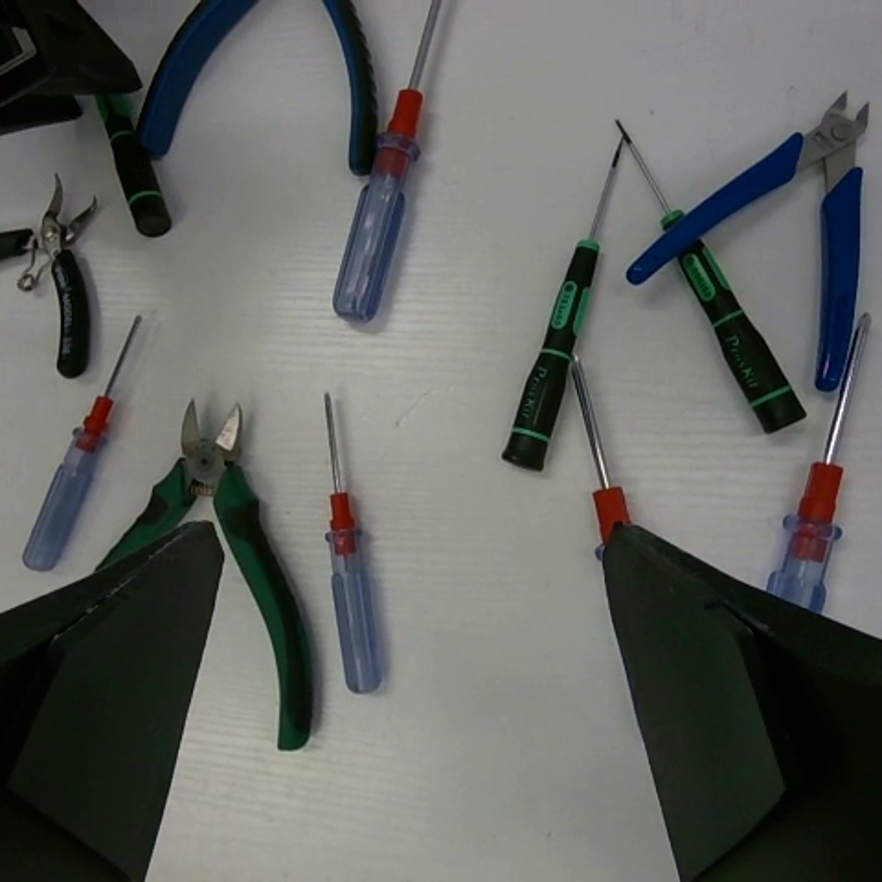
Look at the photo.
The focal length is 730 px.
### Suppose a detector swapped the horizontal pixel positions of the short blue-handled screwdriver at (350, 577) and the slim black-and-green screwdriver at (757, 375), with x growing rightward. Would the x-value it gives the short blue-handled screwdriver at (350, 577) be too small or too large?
Too large.

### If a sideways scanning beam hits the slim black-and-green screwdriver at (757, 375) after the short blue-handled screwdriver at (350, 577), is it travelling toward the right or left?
Right.

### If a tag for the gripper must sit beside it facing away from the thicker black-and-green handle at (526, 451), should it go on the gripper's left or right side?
Left.

